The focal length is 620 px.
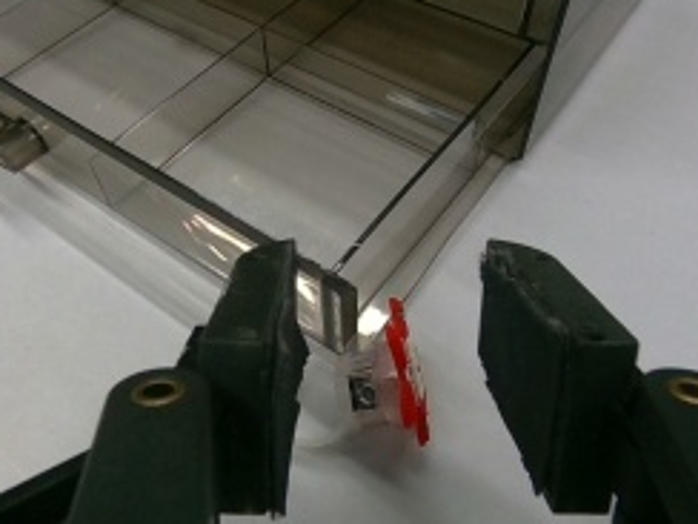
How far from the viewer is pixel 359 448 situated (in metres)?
0.13

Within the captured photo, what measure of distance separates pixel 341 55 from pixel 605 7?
0.08 m

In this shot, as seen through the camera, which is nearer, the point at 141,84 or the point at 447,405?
the point at 447,405

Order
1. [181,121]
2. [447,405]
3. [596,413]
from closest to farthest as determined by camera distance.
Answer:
[596,413], [447,405], [181,121]

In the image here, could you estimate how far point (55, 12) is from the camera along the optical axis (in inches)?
8.66

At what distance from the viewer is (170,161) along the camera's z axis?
0.17 metres

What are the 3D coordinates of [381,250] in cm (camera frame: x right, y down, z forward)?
(0.7, -0.2, 13.3)

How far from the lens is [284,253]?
0.296 ft

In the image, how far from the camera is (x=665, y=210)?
166mm

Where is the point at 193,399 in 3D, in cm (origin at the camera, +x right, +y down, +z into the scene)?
(-1.6, 1.4, 6.3)

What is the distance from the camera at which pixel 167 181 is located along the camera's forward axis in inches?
5.11

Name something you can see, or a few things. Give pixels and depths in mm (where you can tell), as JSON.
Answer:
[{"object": "small red-and-clear clip", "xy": [387, 385]}, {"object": "drawer", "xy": [167, 98], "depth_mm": 191}]

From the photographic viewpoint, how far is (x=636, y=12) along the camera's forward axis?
223 millimetres

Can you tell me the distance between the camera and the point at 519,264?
83 mm

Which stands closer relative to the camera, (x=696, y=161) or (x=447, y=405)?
(x=447, y=405)

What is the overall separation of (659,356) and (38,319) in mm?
142

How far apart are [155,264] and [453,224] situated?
76 millimetres

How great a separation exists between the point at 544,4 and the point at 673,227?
68 mm
